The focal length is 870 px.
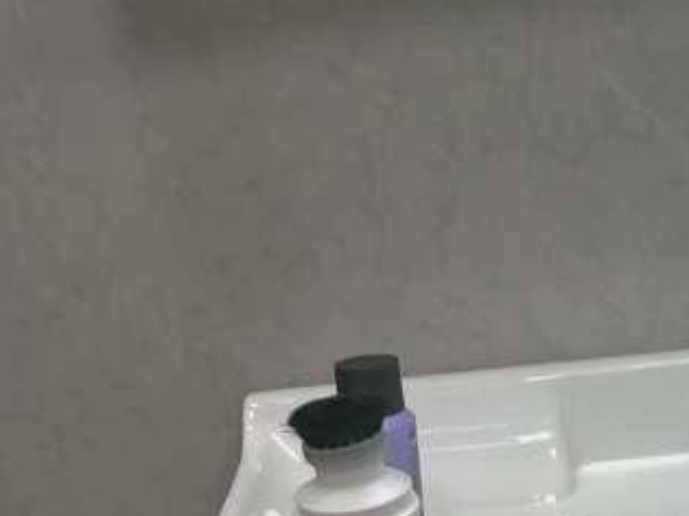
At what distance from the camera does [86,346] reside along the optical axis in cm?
60.7

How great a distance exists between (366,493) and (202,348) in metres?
0.37

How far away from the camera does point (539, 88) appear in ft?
1.91

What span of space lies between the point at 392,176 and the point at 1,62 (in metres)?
0.28

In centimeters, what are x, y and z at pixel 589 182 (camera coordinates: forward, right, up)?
(58.8, 16.3, 4.9)

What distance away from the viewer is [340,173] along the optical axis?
59.0cm

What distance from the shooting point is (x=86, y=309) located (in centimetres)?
60.4

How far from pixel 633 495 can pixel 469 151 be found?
9.66 inches

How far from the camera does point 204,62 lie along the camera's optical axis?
0.58m

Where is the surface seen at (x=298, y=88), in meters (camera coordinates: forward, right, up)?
(0.585, -0.031, 0.112)

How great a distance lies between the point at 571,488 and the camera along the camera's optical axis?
0.54m

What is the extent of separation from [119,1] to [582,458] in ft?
1.42

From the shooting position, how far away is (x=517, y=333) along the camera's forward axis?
1.965ft

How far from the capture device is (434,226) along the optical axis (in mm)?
592

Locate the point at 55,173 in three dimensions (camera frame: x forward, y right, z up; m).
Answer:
(0.594, -0.200, 0.058)

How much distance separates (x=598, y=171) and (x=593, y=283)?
0.07 m

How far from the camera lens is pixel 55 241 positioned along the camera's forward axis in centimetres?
59.9

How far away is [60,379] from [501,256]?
1.069ft
